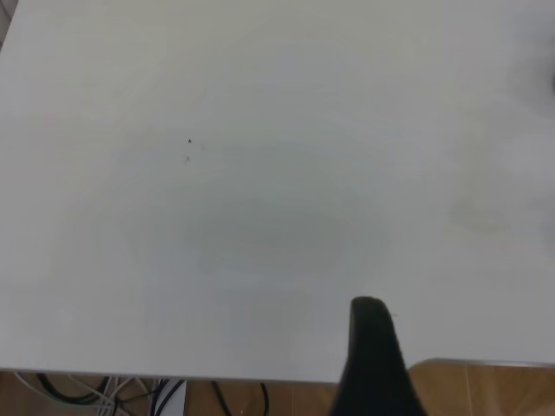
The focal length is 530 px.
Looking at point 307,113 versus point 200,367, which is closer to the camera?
point 200,367

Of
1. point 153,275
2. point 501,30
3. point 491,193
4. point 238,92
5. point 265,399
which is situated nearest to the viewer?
point 153,275

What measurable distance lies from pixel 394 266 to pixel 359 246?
3.7cm

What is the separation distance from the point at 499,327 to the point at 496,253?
0.07 meters

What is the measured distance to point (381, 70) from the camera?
599mm

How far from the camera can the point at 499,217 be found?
0.53 m

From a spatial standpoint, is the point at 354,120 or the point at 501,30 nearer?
the point at 354,120

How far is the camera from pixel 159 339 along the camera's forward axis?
18.03 inches

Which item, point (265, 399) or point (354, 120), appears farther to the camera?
point (265, 399)

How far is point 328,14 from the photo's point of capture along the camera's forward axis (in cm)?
63.2

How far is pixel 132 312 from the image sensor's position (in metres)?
0.47

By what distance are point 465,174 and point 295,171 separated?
174 millimetres

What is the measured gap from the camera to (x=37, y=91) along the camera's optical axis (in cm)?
56.3

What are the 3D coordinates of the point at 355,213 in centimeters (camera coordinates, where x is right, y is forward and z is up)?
(7.1, 51.9, 0.1)

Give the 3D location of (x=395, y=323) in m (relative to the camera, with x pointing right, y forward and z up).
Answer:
(0.100, 0.474, -0.098)

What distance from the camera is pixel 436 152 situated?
555mm

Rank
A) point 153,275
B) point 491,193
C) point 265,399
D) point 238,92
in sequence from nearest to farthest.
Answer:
1. point 153,275
2. point 491,193
3. point 238,92
4. point 265,399

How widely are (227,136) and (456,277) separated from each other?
0.871 ft

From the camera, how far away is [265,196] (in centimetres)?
52.3

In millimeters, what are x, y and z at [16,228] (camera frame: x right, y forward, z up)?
(-247, 496, -13)

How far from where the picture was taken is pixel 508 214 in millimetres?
528

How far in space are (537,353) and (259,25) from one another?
44.9 cm

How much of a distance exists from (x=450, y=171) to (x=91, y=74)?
393 mm
